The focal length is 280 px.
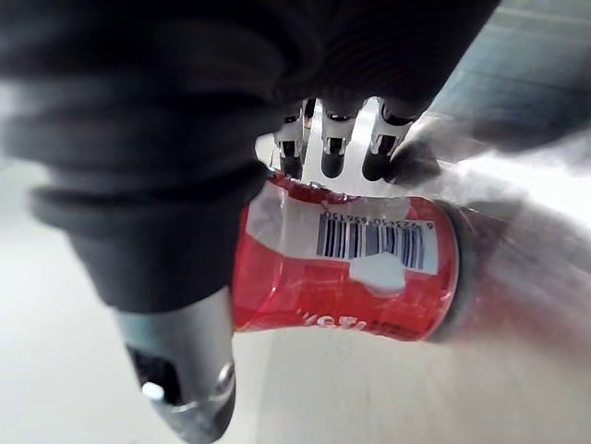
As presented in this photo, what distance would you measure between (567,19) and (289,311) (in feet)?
0.418

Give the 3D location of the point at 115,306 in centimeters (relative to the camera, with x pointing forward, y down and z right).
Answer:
(6.1, 1.6, -3.8)

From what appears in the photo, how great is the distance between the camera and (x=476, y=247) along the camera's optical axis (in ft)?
0.337

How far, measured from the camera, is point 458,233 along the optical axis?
0.112 m

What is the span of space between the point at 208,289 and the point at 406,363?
11.5 cm

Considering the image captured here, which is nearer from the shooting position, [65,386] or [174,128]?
[174,128]

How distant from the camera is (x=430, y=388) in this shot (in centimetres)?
11.6

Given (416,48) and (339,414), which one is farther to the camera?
(339,414)

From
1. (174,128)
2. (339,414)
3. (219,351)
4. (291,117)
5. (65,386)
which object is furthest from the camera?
(65,386)

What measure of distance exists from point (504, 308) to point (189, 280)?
9.6cm

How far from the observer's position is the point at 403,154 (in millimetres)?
166

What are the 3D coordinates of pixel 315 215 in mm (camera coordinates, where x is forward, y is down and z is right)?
(100, -6, 10)

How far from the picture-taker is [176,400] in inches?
2.74

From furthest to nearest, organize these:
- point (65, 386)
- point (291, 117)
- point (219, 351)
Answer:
point (65, 386), point (291, 117), point (219, 351)

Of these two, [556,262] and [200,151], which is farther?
[556,262]

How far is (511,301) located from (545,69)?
7.5 cm

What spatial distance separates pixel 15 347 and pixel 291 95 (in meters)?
0.783

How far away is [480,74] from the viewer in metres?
0.115

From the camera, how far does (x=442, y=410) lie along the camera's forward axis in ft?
0.353

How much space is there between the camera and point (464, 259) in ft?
0.351

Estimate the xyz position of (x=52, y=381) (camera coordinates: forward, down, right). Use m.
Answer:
(0.558, 0.302, -0.479)

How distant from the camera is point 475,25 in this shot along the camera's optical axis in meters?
0.061

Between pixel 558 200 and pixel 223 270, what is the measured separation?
0.094 m
